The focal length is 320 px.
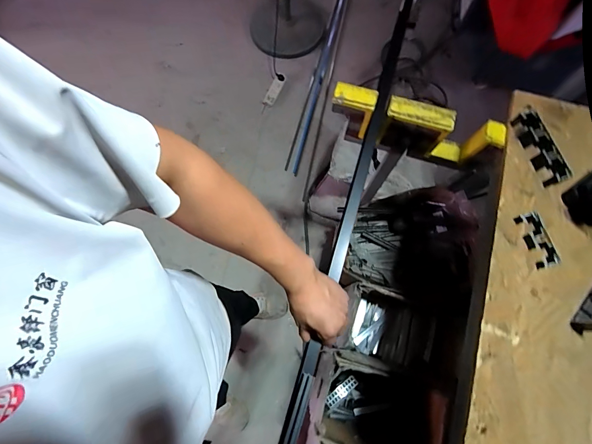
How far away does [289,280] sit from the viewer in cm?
44.4

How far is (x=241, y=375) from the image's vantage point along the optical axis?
1298 millimetres

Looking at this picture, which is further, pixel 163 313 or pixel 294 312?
pixel 294 312

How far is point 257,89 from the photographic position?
1.733 m

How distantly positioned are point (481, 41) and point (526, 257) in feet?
5.432

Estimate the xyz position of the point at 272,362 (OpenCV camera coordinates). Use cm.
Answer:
(-9.4, 57.2, 129.9)

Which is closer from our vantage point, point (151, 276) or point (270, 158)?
point (151, 276)

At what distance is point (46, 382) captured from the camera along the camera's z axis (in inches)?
7.30

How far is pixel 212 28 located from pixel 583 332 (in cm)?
209.8

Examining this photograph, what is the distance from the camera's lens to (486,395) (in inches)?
18.75

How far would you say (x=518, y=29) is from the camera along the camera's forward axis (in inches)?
43.57

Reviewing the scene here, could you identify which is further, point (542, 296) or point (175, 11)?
point (175, 11)

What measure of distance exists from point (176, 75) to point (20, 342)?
6.216ft

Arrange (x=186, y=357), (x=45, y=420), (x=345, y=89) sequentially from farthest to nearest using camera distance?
(x=345, y=89)
(x=186, y=357)
(x=45, y=420)

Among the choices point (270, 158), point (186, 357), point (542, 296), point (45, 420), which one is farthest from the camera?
point (270, 158)

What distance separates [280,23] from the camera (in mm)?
1769

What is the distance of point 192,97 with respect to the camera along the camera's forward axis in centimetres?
172.3

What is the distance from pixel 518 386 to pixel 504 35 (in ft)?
3.965

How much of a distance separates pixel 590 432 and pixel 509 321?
18.1cm

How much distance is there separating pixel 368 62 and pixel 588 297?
1779 mm

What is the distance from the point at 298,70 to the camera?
1755 millimetres

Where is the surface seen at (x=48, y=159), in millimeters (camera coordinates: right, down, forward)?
(-149, -38, 192)

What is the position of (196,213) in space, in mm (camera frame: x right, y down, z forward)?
(-108, -9, 347)
